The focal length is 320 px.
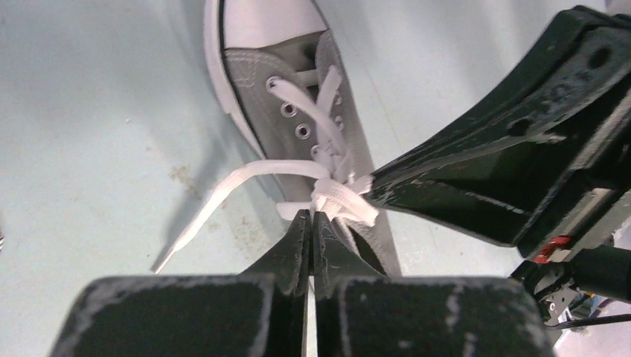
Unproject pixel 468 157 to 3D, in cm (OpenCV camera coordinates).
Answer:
(6.7, -1.0, 14.3)

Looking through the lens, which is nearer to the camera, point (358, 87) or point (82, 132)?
point (82, 132)

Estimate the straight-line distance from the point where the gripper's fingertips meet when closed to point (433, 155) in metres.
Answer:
0.065

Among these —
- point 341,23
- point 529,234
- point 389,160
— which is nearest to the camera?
point 529,234

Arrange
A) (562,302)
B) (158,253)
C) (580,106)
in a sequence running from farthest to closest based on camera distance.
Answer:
(562,302)
(158,253)
(580,106)

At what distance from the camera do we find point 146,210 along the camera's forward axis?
19.6cm

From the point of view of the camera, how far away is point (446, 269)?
321 mm

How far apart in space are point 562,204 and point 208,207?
191 millimetres

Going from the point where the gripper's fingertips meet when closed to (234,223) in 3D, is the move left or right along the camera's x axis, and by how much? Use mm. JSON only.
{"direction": "left", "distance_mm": 55}

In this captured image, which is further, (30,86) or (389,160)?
(389,160)

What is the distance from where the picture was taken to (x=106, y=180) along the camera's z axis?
18.5cm

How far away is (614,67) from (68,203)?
0.838 ft

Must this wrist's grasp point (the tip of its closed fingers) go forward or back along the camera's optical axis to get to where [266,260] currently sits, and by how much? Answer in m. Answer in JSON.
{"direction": "back", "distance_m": 0.061}

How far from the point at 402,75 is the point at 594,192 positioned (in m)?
0.190

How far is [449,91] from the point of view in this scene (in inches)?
12.35

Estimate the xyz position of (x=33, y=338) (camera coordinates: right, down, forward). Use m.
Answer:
(-0.155, 0.086, 0.173)

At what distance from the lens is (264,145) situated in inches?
7.66

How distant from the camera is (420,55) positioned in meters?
0.295

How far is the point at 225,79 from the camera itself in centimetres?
18.9

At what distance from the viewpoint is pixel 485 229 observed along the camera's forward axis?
163 millimetres

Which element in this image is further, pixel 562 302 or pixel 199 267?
pixel 562 302

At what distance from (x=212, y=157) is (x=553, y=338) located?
19.09 inches

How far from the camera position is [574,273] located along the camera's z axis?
1.303ft

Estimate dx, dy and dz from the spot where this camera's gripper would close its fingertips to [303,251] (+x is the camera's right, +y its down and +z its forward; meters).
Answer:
(-0.002, 0.004, -0.052)

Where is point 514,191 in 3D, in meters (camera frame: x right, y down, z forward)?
(0.095, 0.006, 0.153)

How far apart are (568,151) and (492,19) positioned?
0.914 ft

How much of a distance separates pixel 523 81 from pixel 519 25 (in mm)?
294
